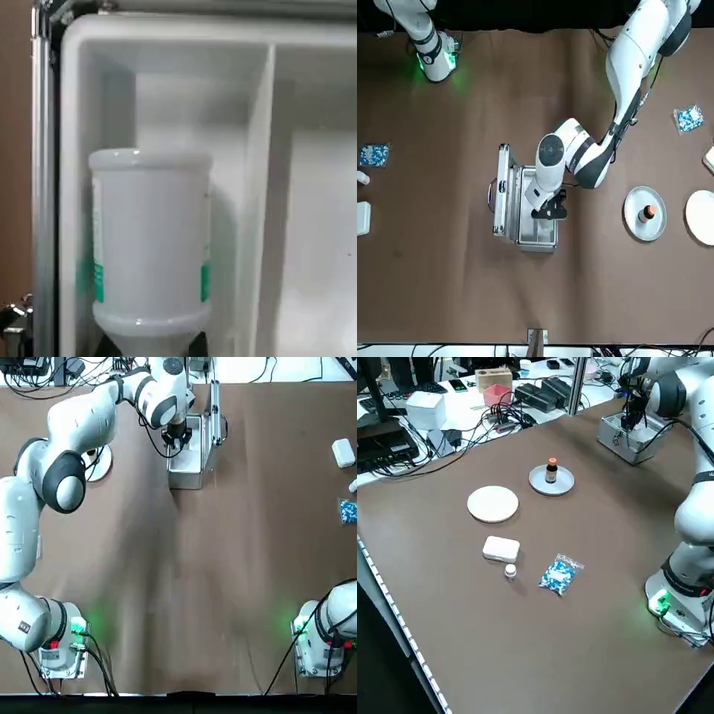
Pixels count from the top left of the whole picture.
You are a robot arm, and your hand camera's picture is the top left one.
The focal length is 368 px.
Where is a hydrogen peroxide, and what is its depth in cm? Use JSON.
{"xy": [149, 246], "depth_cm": 11.9}
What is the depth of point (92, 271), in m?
0.143
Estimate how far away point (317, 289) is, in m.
0.167
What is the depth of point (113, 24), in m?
0.120
